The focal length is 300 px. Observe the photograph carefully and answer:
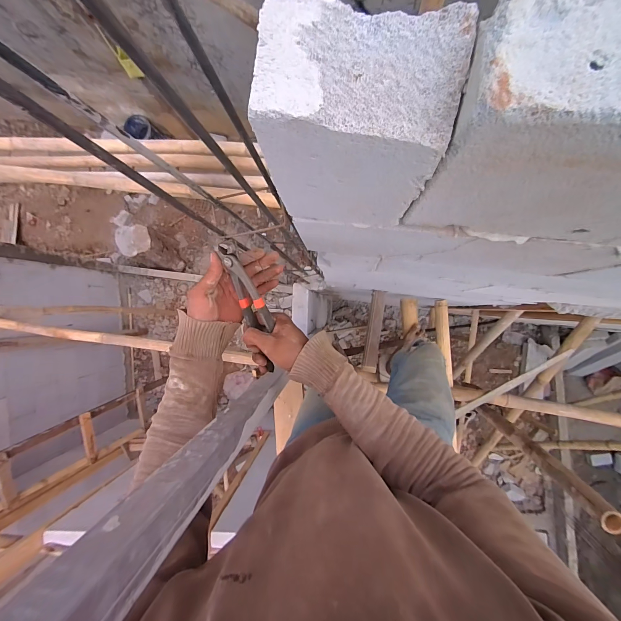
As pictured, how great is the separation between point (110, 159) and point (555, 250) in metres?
0.47

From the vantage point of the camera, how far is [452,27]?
16.8cm

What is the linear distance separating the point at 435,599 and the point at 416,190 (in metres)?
0.30

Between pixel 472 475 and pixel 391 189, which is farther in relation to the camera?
pixel 472 475

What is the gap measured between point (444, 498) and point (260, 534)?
20.4 cm

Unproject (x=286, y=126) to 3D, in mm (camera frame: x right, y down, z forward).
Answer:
(-15, -112, 182)

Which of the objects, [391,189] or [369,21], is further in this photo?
[391,189]

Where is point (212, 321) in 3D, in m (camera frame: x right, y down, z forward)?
(-0.141, 0.015, 0.429)

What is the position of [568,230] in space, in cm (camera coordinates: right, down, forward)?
(25.2, -7.9, 30.2)

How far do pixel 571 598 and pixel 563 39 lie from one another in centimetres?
35.5

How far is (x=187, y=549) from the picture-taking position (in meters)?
0.33

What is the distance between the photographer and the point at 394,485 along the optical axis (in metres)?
0.40

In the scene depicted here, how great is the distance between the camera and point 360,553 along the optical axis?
25.6 centimetres

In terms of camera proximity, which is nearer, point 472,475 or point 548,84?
point 548,84

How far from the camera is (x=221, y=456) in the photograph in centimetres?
29.5

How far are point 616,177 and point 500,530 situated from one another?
30.9 cm

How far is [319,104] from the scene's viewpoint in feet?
0.56

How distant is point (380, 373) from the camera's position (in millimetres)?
1316

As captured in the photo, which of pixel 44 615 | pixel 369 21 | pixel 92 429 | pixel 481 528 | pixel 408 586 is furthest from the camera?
pixel 92 429

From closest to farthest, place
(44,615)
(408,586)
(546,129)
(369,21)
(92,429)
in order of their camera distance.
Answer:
(44,615) < (546,129) < (369,21) < (408,586) < (92,429)

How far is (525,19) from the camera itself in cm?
14.8

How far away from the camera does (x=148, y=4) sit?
1.92 m

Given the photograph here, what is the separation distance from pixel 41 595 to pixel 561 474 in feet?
3.55
